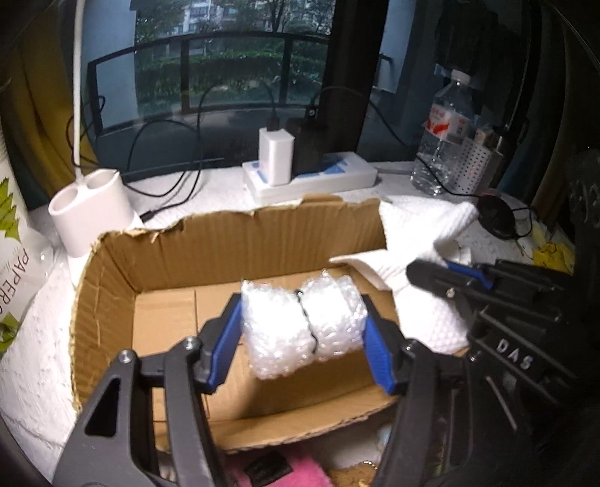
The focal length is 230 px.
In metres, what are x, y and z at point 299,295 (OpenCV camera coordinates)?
(0.001, 0.027, 0.113)

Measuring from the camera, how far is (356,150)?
0.428 meters

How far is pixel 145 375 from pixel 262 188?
0.743 ft

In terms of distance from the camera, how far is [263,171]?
266 millimetres

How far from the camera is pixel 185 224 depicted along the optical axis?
13.7 centimetres

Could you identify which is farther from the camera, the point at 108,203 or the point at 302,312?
the point at 108,203

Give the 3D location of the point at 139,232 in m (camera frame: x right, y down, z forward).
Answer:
(-0.106, -0.006, 0.126)

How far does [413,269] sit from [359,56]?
0.366 meters

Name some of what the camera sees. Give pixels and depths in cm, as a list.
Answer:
- open box (209, 243): 15.2 cm

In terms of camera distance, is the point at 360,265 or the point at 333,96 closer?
the point at 360,265

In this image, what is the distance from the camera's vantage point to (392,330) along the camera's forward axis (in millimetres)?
86

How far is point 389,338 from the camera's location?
0.262ft

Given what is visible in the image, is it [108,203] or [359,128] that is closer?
[108,203]

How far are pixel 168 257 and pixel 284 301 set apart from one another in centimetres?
9.7

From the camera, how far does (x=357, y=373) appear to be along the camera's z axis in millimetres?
141

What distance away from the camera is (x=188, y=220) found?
0.446 feet

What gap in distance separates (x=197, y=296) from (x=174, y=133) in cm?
28.1

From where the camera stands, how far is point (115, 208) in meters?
0.176
